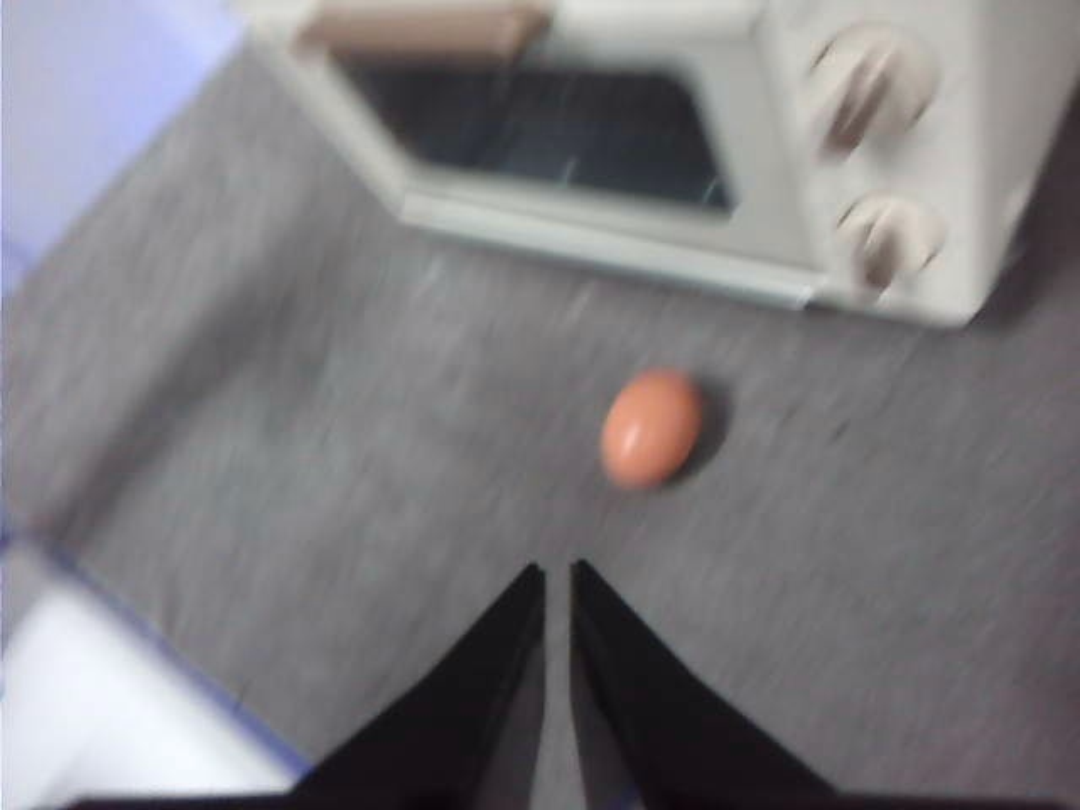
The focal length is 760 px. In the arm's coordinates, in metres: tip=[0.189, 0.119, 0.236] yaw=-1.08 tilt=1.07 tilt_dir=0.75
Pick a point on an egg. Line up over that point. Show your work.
Egg: pixel (652, 429)
Spot straight below the gripper: (795, 808)
Offset right in the picture ~ -0.029 m
Offset up in the picture ~ 0.148 m
Picture right, in the arm's axes = (cos(yaw), sin(yaw)) = (cos(-1.08), sin(-1.08)) = (0.471, -0.882)
Picture up, in the arm's axes = (-sin(yaw), cos(yaw)) = (0.882, 0.471)
Move = offset right * picture right + offset up * picture up = -0.029 * (0.471, -0.882) + 0.148 * (0.882, 0.471) = (0.117, 0.095) m
New position = tip + move = (0.189, 0.119) + (0.117, 0.095) = (0.306, 0.214) m
Distance to move = sqrt(0.117**2 + 0.095**2) = 0.151 m
Lined up before the move (within 0.02 m)? 0.151 >= 0.02, so no
